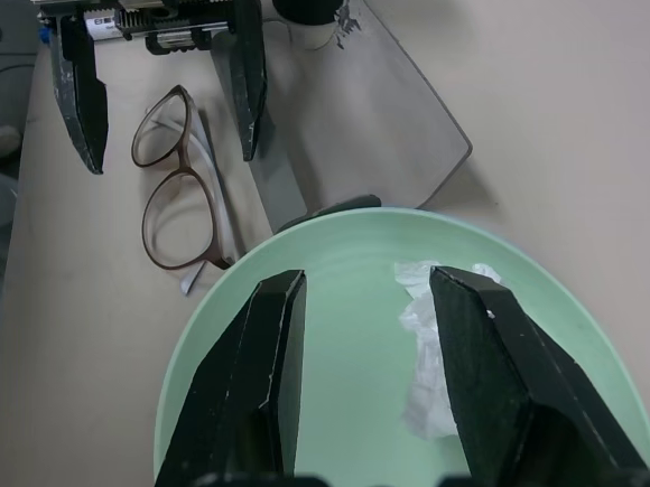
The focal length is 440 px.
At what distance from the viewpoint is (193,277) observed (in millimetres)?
201

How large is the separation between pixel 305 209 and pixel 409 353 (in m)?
0.078

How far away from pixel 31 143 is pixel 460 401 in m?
0.244

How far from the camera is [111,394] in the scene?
6.84 inches

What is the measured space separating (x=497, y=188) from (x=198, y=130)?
164 mm

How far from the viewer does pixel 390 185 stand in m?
0.232

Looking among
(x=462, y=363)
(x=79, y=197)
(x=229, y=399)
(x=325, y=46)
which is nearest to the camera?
(x=229, y=399)

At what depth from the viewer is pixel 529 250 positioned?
0.728ft

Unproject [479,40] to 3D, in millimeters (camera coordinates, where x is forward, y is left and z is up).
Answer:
(290, -102, 135)

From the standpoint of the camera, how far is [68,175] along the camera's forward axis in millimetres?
220

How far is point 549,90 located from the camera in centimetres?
27.4

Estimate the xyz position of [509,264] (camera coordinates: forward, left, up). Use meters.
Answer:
(0.192, -0.080, -0.009)

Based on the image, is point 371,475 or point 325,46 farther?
point 325,46

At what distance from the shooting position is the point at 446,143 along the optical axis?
0.696 ft

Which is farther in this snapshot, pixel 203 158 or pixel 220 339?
pixel 203 158

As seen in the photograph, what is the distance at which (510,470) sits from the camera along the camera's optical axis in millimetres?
67

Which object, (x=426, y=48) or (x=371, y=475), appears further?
(x=426, y=48)

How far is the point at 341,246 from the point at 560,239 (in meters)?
0.117

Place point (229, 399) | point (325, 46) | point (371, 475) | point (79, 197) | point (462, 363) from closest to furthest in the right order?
point (229, 399) < point (462, 363) < point (371, 475) < point (79, 197) < point (325, 46)

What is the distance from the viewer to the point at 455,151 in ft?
0.679

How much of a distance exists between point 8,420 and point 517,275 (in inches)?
8.39

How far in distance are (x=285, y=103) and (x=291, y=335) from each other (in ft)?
0.675

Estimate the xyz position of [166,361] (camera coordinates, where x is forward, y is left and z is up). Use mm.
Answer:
(182, 66, -49)
